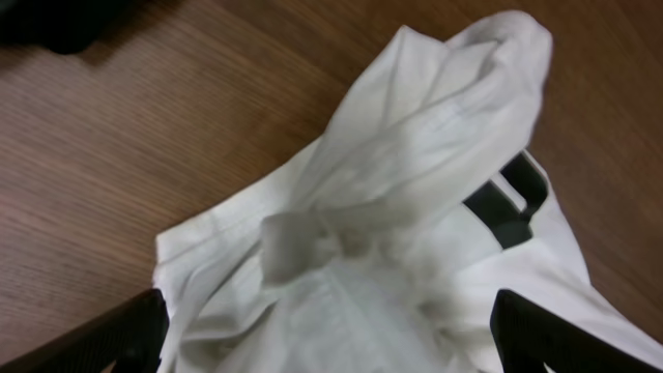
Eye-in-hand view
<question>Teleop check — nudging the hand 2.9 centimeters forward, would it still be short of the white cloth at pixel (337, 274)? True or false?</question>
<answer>true</answer>
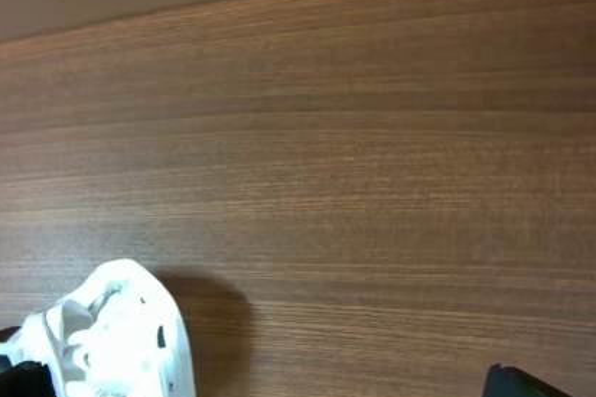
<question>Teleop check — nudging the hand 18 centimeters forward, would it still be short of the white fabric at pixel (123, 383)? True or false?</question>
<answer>false</answer>
